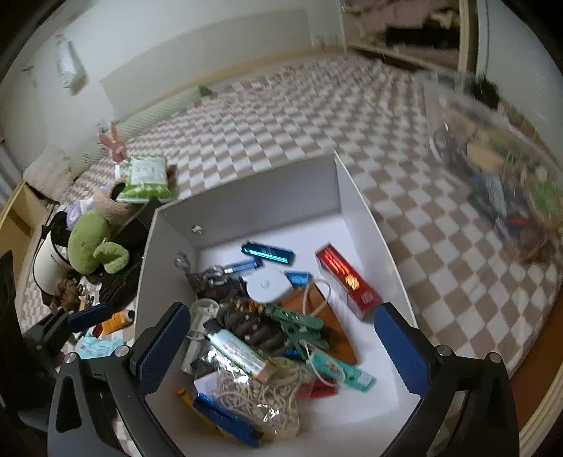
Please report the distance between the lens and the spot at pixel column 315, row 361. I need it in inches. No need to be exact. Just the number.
8
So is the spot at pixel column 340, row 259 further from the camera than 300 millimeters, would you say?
no
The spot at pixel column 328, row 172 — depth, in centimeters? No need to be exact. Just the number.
27
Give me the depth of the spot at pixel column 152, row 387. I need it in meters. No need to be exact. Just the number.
0.06
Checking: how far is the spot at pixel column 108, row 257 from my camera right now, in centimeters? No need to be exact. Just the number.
34
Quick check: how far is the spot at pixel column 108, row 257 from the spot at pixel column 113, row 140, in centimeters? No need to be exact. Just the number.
39
